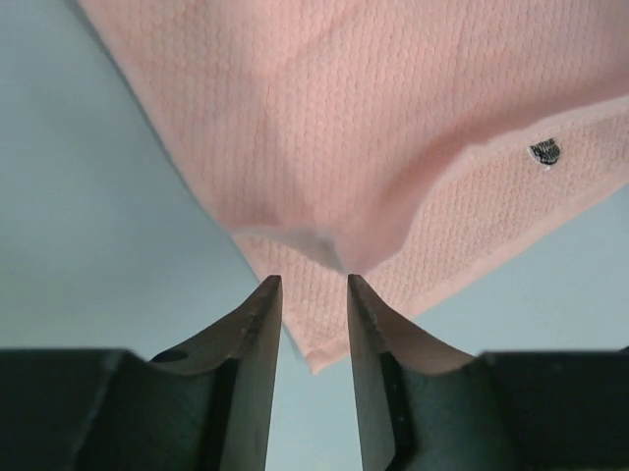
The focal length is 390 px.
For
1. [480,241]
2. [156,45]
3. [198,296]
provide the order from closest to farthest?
[156,45], [198,296], [480,241]

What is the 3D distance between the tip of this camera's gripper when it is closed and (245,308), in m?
0.047

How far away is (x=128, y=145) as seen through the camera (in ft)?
0.563

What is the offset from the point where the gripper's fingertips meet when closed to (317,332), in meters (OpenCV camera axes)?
(0.002, 0.035, 0.068)

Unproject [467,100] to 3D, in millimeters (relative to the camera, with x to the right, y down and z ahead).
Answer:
(80, -74, 205)

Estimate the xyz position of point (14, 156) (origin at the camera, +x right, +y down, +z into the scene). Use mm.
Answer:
(-129, -35, 162)

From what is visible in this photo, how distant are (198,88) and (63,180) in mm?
72

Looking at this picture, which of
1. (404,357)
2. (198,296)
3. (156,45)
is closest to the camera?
(404,357)

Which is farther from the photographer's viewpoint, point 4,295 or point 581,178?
point 581,178

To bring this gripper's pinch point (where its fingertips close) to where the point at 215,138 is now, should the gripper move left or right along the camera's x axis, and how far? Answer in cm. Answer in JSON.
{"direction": "left", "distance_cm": 4.6}

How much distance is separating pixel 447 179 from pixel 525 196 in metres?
0.056

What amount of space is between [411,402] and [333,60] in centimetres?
16.9

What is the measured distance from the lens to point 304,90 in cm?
18.3

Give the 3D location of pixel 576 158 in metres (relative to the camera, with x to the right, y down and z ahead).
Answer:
(0.158, -0.049, 0.233)

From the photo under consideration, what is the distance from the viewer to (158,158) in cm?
17.6

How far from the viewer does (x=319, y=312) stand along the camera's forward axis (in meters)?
0.215

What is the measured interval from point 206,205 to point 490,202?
0.526 feet

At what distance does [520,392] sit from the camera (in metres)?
0.032

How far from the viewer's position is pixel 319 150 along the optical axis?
193 millimetres

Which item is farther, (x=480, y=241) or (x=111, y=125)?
(x=480, y=241)

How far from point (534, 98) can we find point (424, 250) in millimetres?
106

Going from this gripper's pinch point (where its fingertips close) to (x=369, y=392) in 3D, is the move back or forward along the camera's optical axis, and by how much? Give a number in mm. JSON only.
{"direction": "back", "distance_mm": 67}

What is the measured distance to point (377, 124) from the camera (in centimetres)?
19.6

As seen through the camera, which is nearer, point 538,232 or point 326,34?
point 326,34

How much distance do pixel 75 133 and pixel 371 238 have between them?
15.0cm

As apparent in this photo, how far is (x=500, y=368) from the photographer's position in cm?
3.4

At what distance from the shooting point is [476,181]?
8.62 inches
